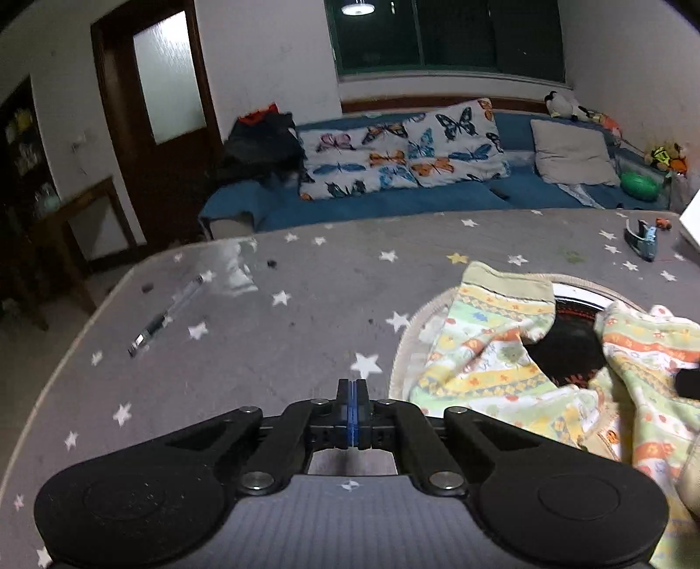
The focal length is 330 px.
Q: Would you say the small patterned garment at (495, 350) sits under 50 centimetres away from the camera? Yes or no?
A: Yes.
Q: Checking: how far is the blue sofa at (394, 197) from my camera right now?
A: 147.3 centimetres.
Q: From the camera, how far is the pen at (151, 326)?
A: 33.9 centimetres.
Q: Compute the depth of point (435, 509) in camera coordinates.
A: 5.2 centimetres.
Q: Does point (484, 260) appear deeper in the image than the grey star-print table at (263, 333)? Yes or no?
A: Yes.
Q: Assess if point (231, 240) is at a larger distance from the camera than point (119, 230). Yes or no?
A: No.
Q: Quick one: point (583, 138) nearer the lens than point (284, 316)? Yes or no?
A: No.
